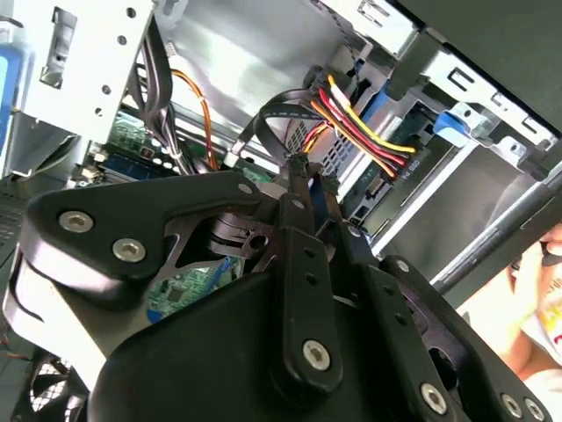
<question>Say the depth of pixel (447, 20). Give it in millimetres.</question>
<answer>Around 124 mm.</answer>
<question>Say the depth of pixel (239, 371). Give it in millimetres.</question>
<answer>Around 62 mm.</answer>
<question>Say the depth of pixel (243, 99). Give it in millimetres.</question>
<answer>Around 301 mm.</answer>
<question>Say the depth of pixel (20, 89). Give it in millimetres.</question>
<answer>Around 130 mm.</answer>
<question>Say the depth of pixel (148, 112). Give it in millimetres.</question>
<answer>Around 200 mm.</answer>
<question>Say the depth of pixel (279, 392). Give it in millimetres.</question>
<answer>Around 61 mm.</answer>
